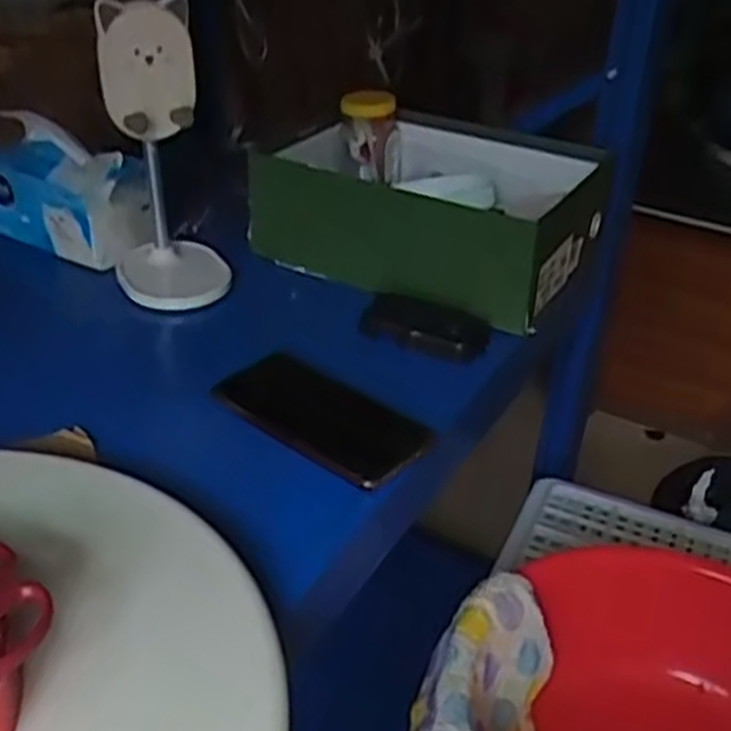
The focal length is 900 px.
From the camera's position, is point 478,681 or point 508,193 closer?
point 478,681

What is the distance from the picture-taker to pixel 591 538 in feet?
3.05

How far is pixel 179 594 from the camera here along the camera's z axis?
477 mm

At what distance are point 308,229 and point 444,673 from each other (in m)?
0.42

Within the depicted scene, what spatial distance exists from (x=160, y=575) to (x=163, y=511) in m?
0.06

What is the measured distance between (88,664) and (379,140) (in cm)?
70.0

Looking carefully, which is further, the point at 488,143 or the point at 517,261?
the point at 488,143

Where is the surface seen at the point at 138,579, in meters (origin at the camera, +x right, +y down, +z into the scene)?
(-0.124, 0.118, 0.493)

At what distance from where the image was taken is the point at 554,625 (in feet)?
2.37

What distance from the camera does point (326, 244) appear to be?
2.768ft

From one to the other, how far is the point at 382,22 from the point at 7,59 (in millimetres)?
864

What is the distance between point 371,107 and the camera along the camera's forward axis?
0.99m

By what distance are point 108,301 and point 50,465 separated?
0.35 meters

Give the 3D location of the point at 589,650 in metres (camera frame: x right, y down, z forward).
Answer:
(0.182, 0.233, 0.730)

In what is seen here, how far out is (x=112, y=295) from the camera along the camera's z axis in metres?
0.88

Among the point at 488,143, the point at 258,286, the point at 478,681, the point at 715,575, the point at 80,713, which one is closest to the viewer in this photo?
the point at 80,713

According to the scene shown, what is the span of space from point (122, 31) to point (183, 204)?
0.21 m

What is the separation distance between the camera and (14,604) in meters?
0.42

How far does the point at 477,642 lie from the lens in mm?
668

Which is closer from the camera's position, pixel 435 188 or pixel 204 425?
pixel 204 425

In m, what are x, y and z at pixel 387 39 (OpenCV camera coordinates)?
(0.047, -0.707, 1.946)

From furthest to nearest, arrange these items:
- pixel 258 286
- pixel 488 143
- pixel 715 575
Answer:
pixel 488 143 > pixel 258 286 > pixel 715 575

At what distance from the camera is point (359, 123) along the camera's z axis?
39.61 inches
